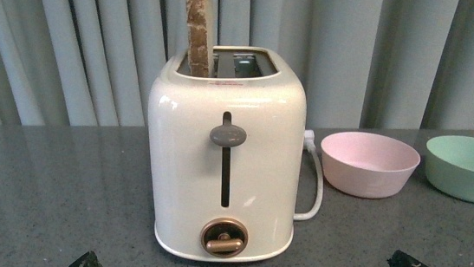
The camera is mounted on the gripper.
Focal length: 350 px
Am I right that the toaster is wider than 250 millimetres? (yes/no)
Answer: No
